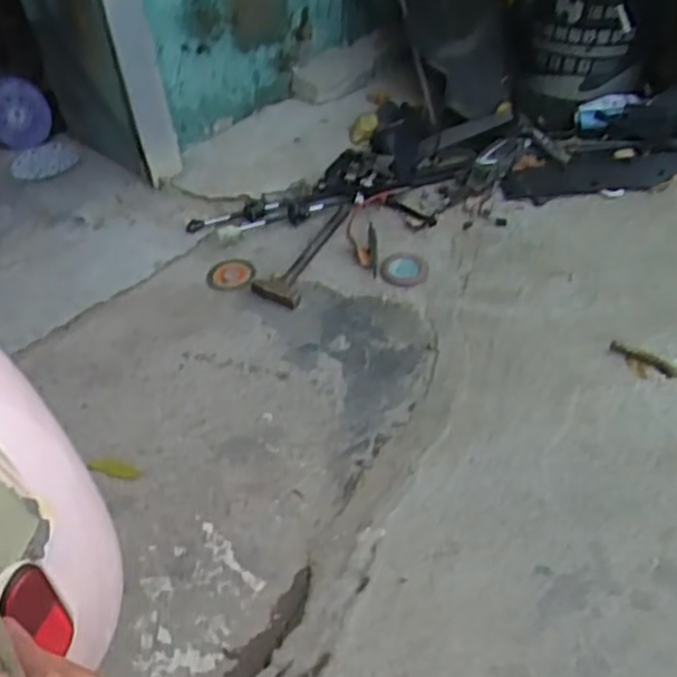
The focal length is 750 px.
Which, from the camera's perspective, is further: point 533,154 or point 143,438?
point 533,154

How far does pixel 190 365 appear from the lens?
49.40 inches

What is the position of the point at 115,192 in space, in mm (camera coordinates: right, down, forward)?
(-455, -298, 1527)

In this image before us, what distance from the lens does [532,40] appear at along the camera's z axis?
166.5cm

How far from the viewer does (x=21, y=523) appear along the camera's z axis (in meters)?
0.44

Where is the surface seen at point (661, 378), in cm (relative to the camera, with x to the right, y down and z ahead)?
(50.3, 6.2, 116.2)

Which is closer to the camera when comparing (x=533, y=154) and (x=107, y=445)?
(x=107, y=445)

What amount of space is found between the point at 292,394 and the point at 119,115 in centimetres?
69.2

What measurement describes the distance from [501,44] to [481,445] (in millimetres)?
1040

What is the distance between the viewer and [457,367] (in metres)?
1.24

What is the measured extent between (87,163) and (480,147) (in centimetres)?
85.7

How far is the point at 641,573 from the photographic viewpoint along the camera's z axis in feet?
3.03

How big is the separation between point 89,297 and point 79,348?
12.5cm

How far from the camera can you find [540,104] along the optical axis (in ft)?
5.74

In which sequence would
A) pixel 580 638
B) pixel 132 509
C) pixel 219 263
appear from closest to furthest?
pixel 580 638 → pixel 132 509 → pixel 219 263

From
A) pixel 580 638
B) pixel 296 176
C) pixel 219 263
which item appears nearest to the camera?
pixel 580 638

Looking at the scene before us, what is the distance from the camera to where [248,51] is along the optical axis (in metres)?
1.63

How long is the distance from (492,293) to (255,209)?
1.694ft

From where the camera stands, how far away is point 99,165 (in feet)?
5.25

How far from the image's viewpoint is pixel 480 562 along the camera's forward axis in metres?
0.95

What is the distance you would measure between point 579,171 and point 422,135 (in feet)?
1.13

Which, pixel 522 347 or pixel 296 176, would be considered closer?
pixel 522 347

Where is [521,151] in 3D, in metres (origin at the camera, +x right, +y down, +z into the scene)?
(0.397, -0.407, 1.621)
